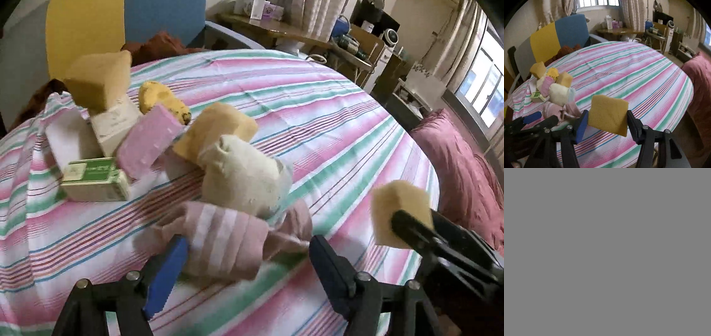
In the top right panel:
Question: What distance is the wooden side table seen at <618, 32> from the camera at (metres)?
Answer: 0.711 m

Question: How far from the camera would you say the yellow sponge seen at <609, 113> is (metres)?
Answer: 0.115 m

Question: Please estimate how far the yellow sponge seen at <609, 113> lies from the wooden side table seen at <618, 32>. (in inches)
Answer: 36.0 in

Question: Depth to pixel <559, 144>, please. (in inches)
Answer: 5.4 in

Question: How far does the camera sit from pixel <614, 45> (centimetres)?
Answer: 45.4 cm

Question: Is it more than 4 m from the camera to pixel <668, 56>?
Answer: nope

